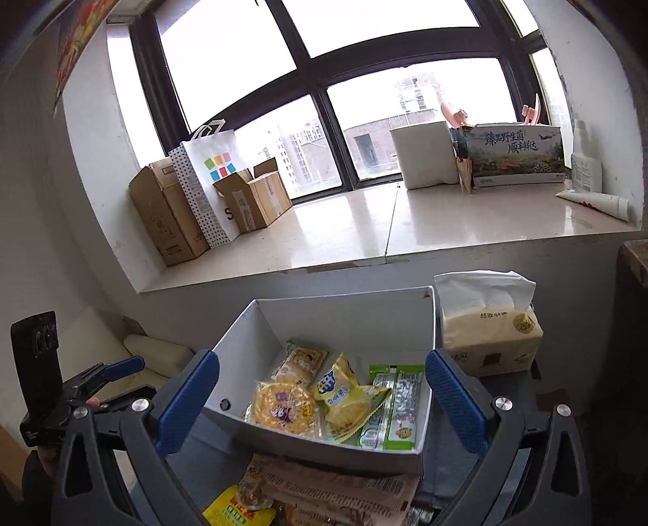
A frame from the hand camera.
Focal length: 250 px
[request] Estimate the true distance between the tissue pack at pixel (x=490, y=331) and the box at pixel (x=348, y=315). Measure in cm. A rough figure will do. Digits only.
[reply] 20
[request] Please compute the straight-line distance between the spot at pixel (x=324, y=185) and the spot at pixel (x=279, y=131). Measure in cm. A rough figure will do. Digits only.
[reply] 29
[request] the depth at the box at pixel (x=348, y=315)? Measure in cm. A rough figure will do. Digits only.
[reply] 36
[request] Taking the tissue pack at pixel (x=490, y=331) as the reference, how far behind it is the spot at pixel (x=438, y=232) in depth? Measure in cm. A rough figure will do. Digits only.
[reply] 14
[request] How far from the camera would you say the spot at pixel (x=386, y=407) is? Measure in cm. A rough figure will do. Digits only.
[reply] 28
[request] how far between the spot at pixel (x=257, y=429) and the spot at pixel (x=438, y=232)
Measure in cm. A rough figure will do. Digits only.
[reply] 39
[request] Compute the depth of the spot at pixel (x=324, y=185) in camera coordinates. Measure in cm. A rough figure will do. Digits only.
[reply] 94
[request] how about the spot at pixel (x=257, y=429), is it farther than 10 cm from the camera
Answer yes or no.
[reply] yes
